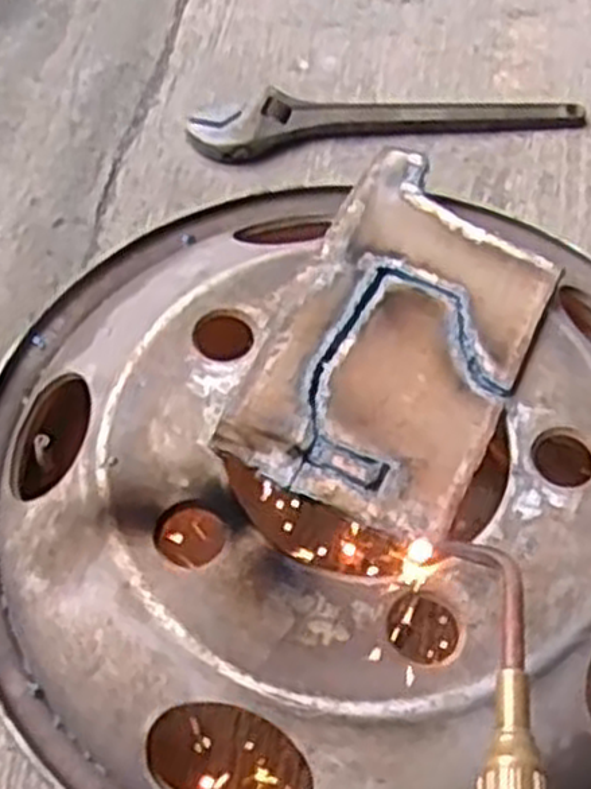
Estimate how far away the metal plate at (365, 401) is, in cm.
55.3
